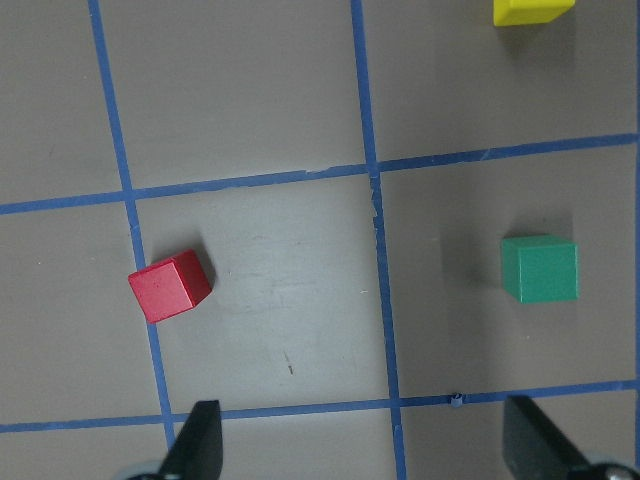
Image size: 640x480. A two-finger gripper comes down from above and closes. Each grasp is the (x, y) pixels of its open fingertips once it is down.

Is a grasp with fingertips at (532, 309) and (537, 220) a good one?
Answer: Yes

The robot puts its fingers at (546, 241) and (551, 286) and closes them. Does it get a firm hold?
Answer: No

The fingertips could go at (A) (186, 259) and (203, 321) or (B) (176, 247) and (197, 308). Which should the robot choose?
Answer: B

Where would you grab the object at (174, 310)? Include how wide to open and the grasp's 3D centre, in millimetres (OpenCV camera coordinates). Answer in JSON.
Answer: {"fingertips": [[167, 324], [183, 241]], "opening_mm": 85, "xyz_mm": [-141, 40, 445]}

